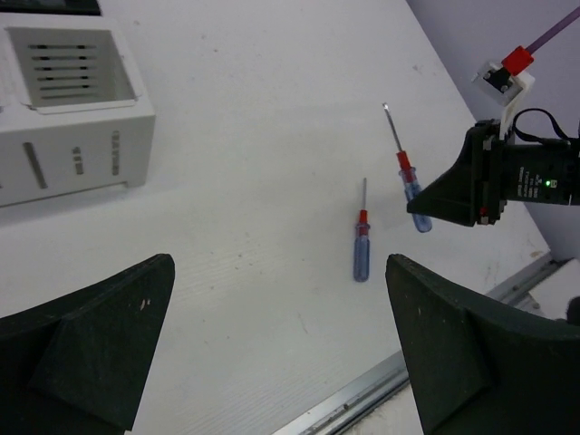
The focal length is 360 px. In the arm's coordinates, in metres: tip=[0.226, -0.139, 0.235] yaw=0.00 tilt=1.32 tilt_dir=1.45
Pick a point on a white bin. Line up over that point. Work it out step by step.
White bin: at (91, 159)
Going straight down, the gripper lands at: (183, 326)
Offset right in the image: about -0.105 m
Offset up in the image: about 0.127 m
Image right, in the arm's axes = (cos(yaw), sin(yaw)) = (cos(0.00), sin(0.00)) = (1.000, 0.000)
Image up, in the arm's axes = (-sin(yaw), cos(yaw)) = (0.000, 1.000)
Move = offset right * image right + offset up * image up = -0.105 * (1.000, 0.000) + 0.127 * (0.000, 1.000) = (-0.105, 0.127) m
Target = tip + move = (0.226, -0.139) + (-0.105, 0.127) = (0.121, -0.012) m
Distance to move = sqrt((-0.105)^2 + 0.127^2) = 0.165 m
Lined up already (within 0.02 m)? 0.165 >= 0.02, so no
